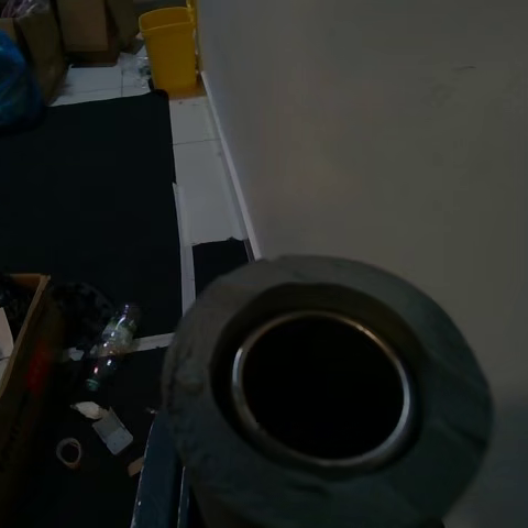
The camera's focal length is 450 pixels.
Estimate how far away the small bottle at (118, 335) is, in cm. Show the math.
Physical size ≈ 19.7 cm
Edges: (92, 389), (134, 305)
Size in pixels = √((134 − 92)² + (389 − 305)²) = 94 px
Depth = focal length × physical size / size in pixels = 450 × 19.7 / 94 = 94.3 cm
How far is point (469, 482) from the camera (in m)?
0.073
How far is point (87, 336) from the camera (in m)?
0.971
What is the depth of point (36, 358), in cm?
84.9
